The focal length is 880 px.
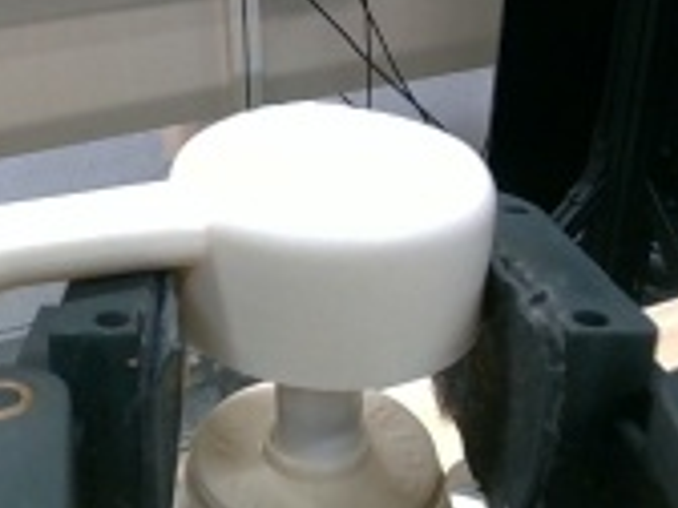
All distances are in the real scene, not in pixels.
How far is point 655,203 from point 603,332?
140.5cm

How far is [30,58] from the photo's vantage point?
1441 mm

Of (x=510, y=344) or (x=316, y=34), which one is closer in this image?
(x=510, y=344)

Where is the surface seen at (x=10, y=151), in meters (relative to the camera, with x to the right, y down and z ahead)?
(-0.590, -0.184, 1.508)

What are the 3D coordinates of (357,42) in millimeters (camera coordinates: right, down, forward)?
(32, -408, 1673)

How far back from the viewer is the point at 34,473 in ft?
0.201

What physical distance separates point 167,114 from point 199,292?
1562 millimetres

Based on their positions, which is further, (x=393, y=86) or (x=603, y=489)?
(x=393, y=86)

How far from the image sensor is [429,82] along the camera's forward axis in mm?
1887

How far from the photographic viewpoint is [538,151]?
1.407 meters

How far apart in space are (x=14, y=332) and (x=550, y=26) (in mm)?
1144

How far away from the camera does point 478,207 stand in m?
0.090

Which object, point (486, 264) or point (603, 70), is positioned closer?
point (486, 264)

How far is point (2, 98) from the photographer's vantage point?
1.455 meters

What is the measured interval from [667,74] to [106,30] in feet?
2.947

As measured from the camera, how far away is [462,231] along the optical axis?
8.7 centimetres

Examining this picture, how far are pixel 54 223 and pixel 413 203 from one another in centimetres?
3.5

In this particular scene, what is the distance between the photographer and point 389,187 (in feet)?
0.289

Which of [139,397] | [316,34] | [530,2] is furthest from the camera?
[316,34]

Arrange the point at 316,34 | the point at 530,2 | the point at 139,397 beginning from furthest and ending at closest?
the point at 316,34 > the point at 530,2 > the point at 139,397

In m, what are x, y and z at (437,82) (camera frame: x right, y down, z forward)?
(0.209, -0.373, 1.909)

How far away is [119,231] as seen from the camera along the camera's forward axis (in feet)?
0.273

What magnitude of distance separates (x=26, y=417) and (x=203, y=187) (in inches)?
1.19
